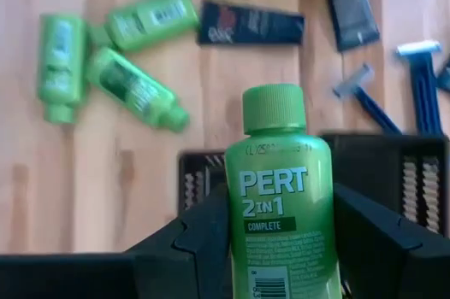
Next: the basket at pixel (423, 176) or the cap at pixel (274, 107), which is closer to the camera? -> The cap.
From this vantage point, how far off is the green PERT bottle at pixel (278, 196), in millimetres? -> 86 millimetres.
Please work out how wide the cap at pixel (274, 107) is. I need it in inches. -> 0.6 inches.
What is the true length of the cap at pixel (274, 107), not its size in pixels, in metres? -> 0.022 metres.
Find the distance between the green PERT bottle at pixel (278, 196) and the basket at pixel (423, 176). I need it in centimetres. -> 21.0 centimetres.
